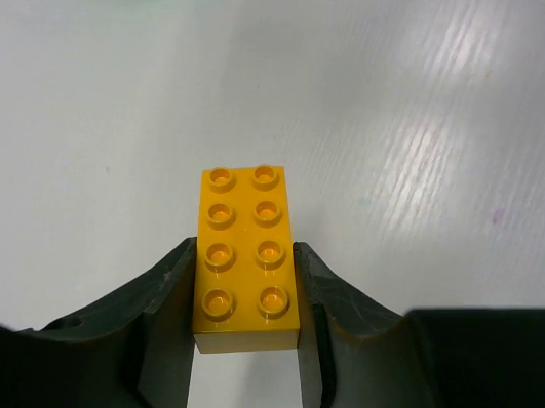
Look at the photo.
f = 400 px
How far does the camera sit from the spot at x=277, y=159? Roughly is fine.
Answer: Roughly 25 cm
Is the camera more than 50 cm away from the spot at x=80, y=197?
Answer: No
Depth comparison between the spot at x=412, y=33 and the spot at x=17, y=10: which is farther?
Answer: The spot at x=17, y=10
Which is nearer to the camera, would you say: the spot at x=220, y=40 or the spot at x=333, y=234?
Answer: The spot at x=333, y=234
I want to know how far the spot at x=1, y=219 is from the camera. Roughly is fine.
Answer: Roughly 32 cm
Distance of the spot at x=412, y=33 relative to the spot at x=277, y=159? Roughly is fine.
Answer: Roughly 11 cm
Judging from the image, how far is the spot at x=333, y=234 from the spot at x=220, y=40? Roughly is fine.
Answer: Roughly 15 cm
